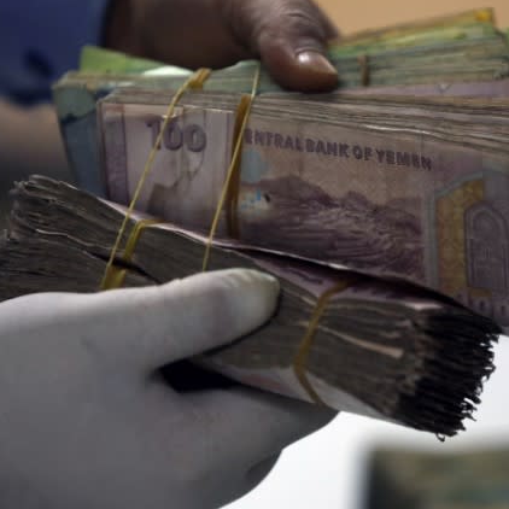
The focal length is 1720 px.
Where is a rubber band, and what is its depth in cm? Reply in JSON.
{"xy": [154, 150], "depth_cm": 56.8}
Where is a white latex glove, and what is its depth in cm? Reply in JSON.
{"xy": [115, 410], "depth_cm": 53.1}
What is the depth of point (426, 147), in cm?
52.8
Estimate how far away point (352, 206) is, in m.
0.547
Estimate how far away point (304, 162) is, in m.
0.548
